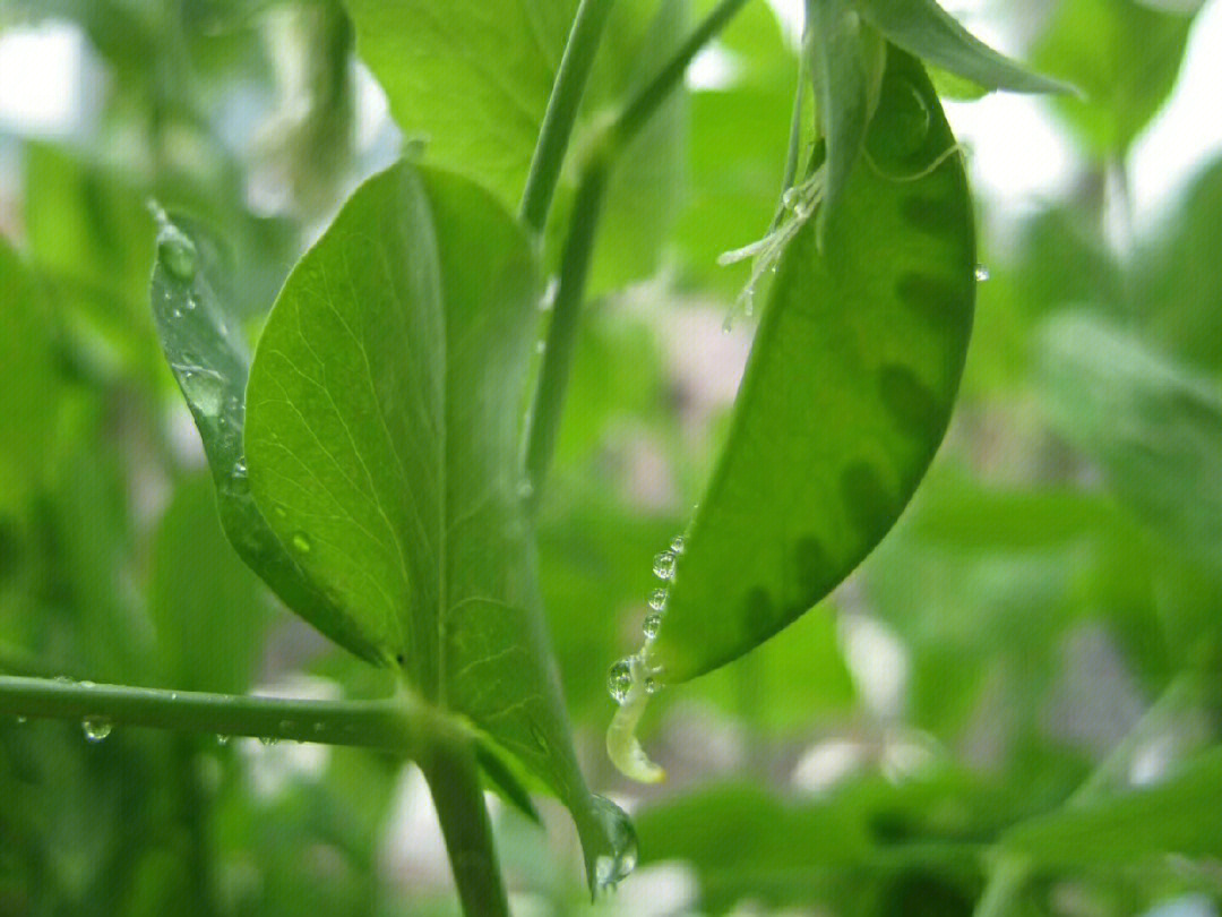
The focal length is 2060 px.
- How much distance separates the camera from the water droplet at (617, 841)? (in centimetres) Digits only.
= 17.5
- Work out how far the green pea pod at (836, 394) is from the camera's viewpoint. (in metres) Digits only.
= 0.170
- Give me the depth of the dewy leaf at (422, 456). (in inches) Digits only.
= 6.8
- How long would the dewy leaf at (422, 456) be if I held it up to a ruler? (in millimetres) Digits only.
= 60
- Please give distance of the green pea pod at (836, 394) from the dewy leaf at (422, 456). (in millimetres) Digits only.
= 35
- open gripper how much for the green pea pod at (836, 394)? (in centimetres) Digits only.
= 1.7
